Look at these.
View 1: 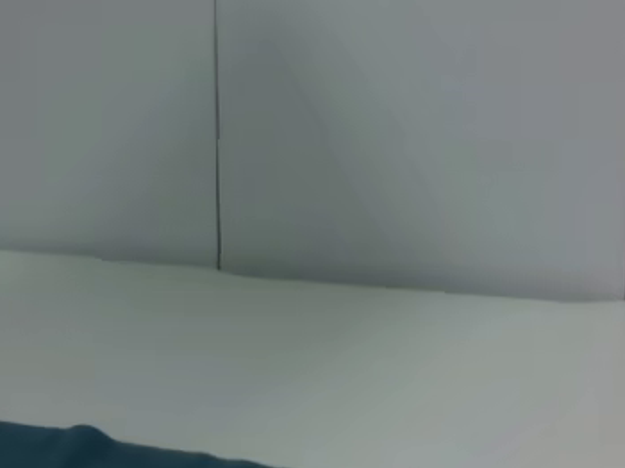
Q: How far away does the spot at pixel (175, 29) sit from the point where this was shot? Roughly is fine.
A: The distance between the camera and the spot at pixel (175, 29) comes out to 43in.
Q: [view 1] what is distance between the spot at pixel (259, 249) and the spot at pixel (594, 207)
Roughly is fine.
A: Going straight from the spot at pixel (259, 249) to the spot at pixel (594, 207) covers 13in.
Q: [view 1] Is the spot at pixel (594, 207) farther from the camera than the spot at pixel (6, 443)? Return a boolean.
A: true
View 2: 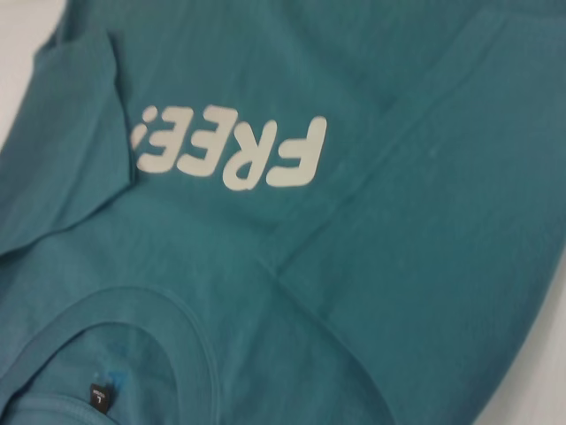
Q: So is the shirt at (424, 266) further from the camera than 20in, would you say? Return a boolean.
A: false
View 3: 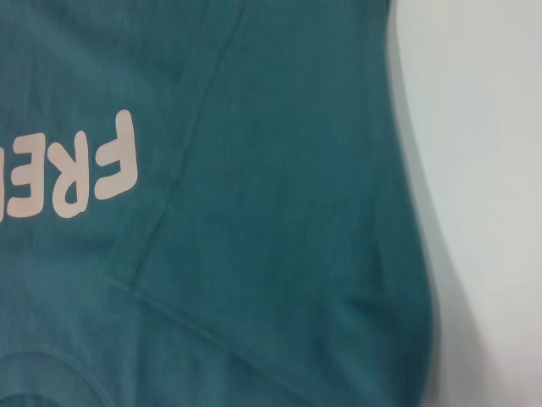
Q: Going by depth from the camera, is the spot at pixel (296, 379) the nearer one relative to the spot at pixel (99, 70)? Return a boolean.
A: true
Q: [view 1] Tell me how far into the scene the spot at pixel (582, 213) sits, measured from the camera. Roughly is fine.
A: The estimated depth of the spot at pixel (582, 213) from the camera is 39in.
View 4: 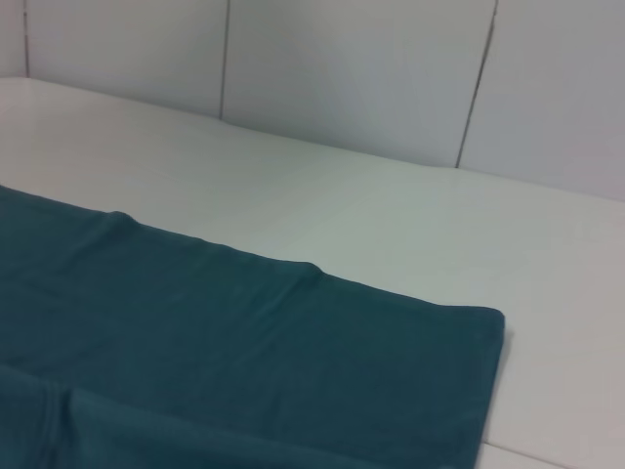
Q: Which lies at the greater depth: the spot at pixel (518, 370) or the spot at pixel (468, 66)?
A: In this photo, of the spot at pixel (518, 370) and the spot at pixel (468, 66), the more distant one is the spot at pixel (468, 66).
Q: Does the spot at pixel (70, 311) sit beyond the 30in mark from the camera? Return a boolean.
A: false
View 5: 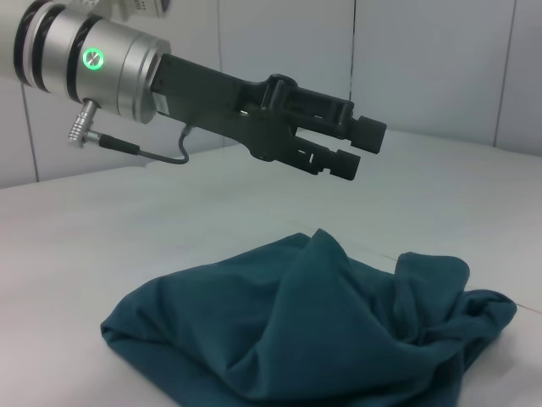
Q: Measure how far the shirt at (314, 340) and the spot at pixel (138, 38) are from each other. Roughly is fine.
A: Between the shirt at (314, 340) and the spot at pixel (138, 38), the distance is 9in.
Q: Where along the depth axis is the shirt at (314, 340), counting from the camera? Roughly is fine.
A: Seen from the camera, the shirt at (314, 340) lies at a depth of 13in.
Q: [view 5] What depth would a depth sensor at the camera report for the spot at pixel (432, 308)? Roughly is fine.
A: The distance between the camera and the spot at pixel (432, 308) comes out to 16in.
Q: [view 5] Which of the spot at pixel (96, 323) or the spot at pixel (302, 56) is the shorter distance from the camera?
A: Of the spot at pixel (96, 323) and the spot at pixel (302, 56), nearest the camera position is the spot at pixel (96, 323).
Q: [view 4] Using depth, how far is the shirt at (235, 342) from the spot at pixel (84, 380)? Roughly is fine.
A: In the real scene, the shirt at (235, 342) and the spot at pixel (84, 380) are separated by 4in, point to point.
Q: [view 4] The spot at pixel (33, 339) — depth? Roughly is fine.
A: Measured from the camera, the spot at pixel (33, 339) is 15in away.
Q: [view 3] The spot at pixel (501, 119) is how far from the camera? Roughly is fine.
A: As far as I can tell, the spot at pixel (501, 119) is 8in from the camera.
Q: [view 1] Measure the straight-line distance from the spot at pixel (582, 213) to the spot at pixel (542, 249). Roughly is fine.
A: As the crow flies, the spot at pixel (582, 213) to the spot at pixel (542, 249) is 2in.
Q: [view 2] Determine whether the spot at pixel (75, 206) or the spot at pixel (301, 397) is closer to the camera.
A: Between the spot at pixel (75, 206) and the spot at pixel (301, 397), the lens is nearest to the spot at pixel (301, 397).
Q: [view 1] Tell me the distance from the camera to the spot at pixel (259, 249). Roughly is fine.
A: Seen from the camera, the spot at pixel (259, 249) lies at a depth of 44in.
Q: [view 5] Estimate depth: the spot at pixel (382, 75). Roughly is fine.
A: In camera coordinates, the spot at pixel (382, 75) has a depth of 49in.
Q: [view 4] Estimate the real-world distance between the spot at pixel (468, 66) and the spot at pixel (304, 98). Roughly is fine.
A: The distance from the spot at pixel (468, 66) to the spot at pixel (304, 98) is 10in.
